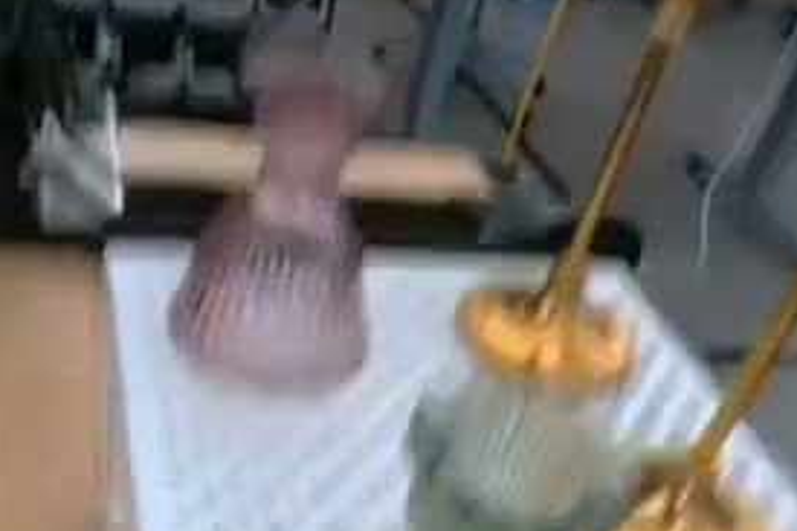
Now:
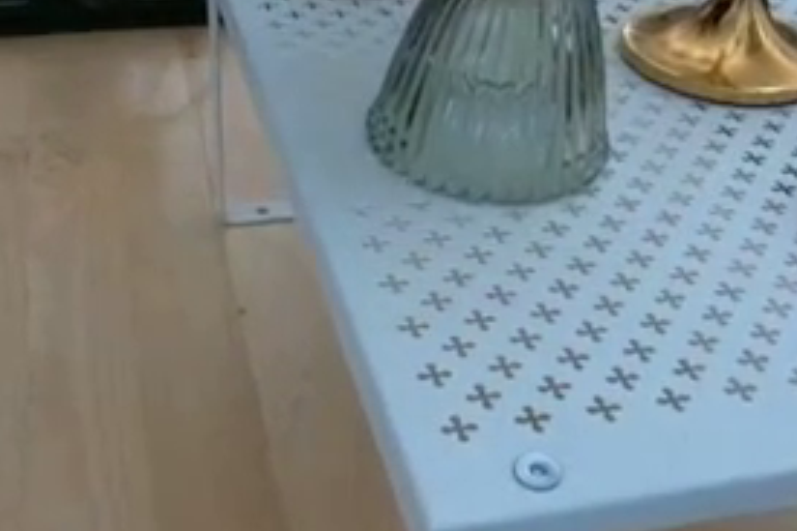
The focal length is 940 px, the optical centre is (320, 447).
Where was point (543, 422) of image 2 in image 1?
out of view
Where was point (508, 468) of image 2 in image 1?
out of view
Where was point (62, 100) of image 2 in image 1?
out of view
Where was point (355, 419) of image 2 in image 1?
out of view
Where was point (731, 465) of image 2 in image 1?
out of view
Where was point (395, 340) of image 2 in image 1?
out of view
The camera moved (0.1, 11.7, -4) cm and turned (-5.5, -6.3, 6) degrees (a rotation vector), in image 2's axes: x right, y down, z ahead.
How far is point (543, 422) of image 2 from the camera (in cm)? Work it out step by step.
In image 1: out of view, so can't triangulate
Depth by eye ≈ 19.1 cm
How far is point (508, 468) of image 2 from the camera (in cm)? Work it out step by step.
In image 1: out of view, so can't triangulate
Depth by eye ≈ 18.2 cm
